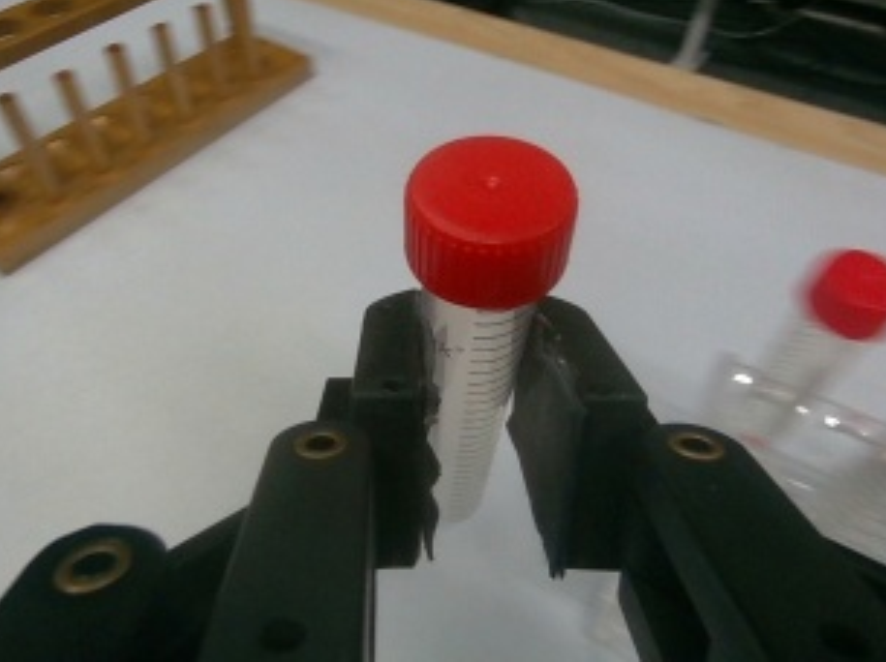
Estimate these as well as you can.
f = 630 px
The real-world width of the red cap at x=489, y=190 is close to 2 cm.
